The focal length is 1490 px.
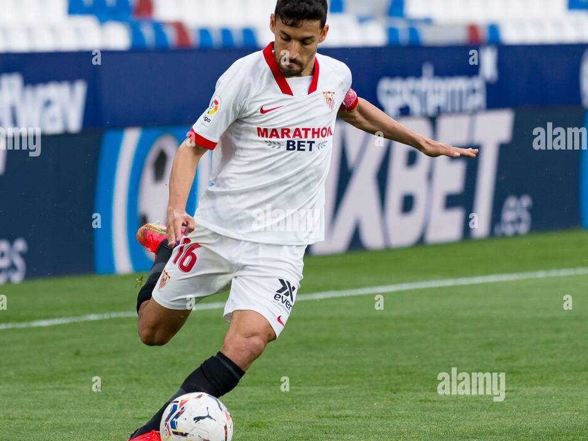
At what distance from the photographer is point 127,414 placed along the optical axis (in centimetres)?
751

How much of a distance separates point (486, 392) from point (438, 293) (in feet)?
14.4

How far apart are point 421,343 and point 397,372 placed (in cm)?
115

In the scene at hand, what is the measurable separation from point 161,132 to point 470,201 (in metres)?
3.78

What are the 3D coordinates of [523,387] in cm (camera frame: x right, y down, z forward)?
(126, 92, 822)

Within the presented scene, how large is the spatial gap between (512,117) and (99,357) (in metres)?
7.86

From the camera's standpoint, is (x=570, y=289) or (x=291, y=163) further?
(x=570, y=289)

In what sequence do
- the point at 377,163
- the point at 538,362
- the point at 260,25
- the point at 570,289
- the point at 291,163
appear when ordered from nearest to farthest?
the point at 291,163 → the point at 538,362 → the point at 570,289 → the point at 377,163 → the point at 260,25

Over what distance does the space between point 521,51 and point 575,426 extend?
33.2 ft

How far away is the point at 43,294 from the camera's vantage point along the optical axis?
40.0 feet

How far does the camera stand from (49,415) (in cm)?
747

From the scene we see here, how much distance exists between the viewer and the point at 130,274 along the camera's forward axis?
13.4 metres

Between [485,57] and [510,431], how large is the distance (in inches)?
384

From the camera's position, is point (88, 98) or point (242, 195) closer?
point (242, 195)

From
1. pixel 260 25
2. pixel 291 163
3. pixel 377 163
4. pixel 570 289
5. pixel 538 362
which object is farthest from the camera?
pixel 260 25

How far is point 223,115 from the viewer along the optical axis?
624cm

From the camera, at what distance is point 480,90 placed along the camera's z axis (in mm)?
16073

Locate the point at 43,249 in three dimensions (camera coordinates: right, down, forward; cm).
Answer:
(-215, 25, 1281)

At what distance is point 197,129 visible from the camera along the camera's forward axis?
622 centimetres

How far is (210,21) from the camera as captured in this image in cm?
1831

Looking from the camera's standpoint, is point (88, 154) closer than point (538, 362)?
No

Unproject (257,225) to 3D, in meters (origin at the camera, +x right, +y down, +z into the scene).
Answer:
(-0.16, 0.02, 6.46)

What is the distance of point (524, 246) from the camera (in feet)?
50.7
